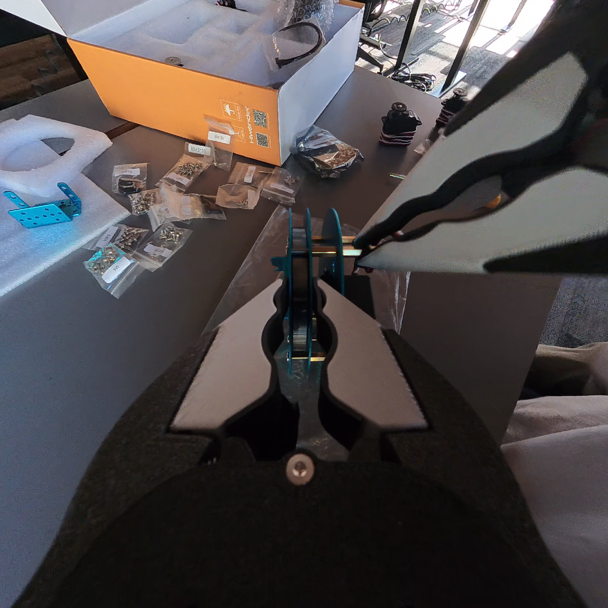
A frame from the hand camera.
Q: please estimate depth for the blue disc assembly near x=332, y=243
In mm, please. Roughly is fine. Just the number.
A: 153
Q: Point x=355, y=82 further away than the blue bracket near x=46, y=210? Return a boolean.
A: true
Q: Is the separation between point x=80, y=100 and the camera under 900 millimetres? Return a boolean.
A: true
Q: Pick the farther one: the dark bag near x=326, y=154 or point x=578, y=492.
A: dark bag near x=326, y=154
Q: Tell me how far into the scene the black servo near x=398, y=128 sits, measured from the camera. In mm, please. Roughly is fine. Just the number.
A: 363
Q: How far away from the viewer does point x=175, y=79 sit? In mm, please. Roughly is fine. Just the number.
A: 300
Q: How far into the scene is point x=377, y=273, counting from the camera? In mm, please. Roughly is fine. Just the number.
A: 278
